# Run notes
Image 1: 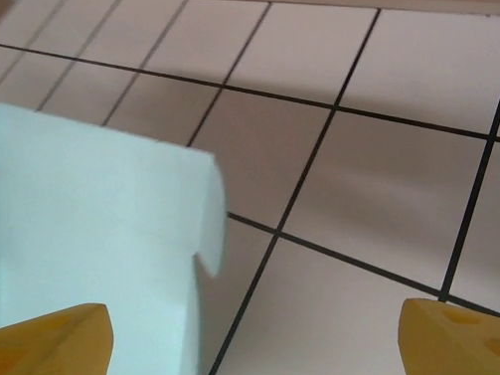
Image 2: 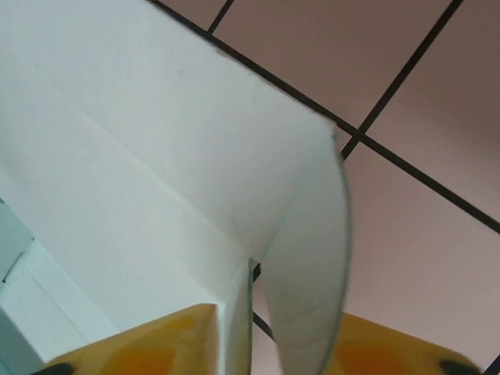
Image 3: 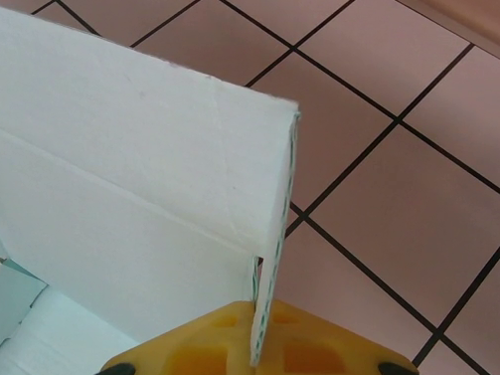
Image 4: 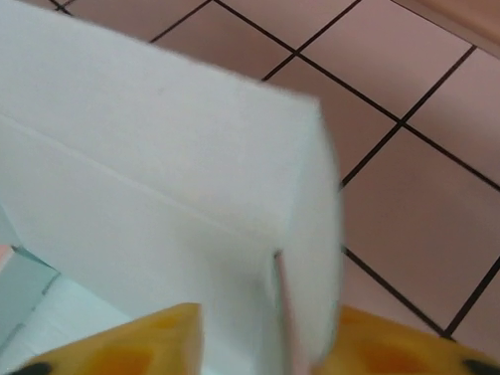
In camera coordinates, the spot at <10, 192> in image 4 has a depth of 17.2 centimetres.
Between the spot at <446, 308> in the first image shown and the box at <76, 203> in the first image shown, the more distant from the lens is the box at <76, 203> in the first image shown.
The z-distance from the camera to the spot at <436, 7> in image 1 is 29.0 centimetres.
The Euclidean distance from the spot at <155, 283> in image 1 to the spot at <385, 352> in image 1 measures 12.6 centimetres.
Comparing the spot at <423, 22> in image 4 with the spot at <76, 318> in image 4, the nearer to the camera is the spot at <76, 318> in image 4.
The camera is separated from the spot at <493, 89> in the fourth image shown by 28.7 centimetres.
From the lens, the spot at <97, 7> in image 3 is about 34.1 centimetres away.
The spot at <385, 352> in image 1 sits 20.5 centimetres from the camera.
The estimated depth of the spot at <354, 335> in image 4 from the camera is 7.2 centimetres.
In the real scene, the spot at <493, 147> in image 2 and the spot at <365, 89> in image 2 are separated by 5.9 centimetres, point to point.
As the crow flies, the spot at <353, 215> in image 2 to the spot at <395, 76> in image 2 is 6.6 centimetres.
